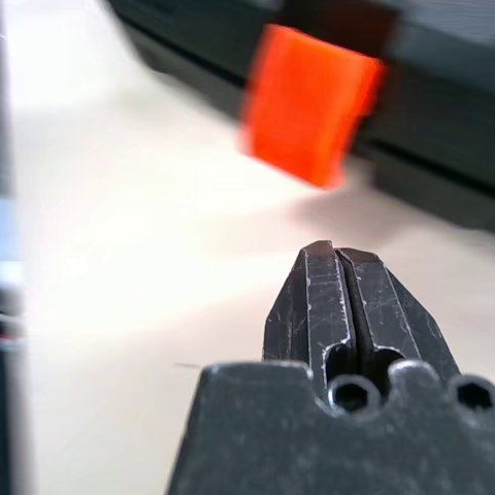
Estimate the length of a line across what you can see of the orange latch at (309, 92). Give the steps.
True size ≈ 3.4 cm
Edge pixels: (282, 170), (328, 42)
Apparent size = √((328 − 282)² + (170 − 42)²) = 136 px
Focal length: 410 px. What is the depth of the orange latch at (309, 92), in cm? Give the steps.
Distance from the camera = focal length × true size ÷ apparent size = 410 × 3.4 ÷ 136 = 10.2 cm
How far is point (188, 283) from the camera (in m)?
0.137
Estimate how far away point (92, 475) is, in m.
0.111
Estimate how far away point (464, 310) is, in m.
0.128
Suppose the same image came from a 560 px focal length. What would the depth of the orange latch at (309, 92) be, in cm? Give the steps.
Distance from the camera = focal length × true size ÷ apparent size = 560 × 3.4 ÷ 136 = 14.0 cm
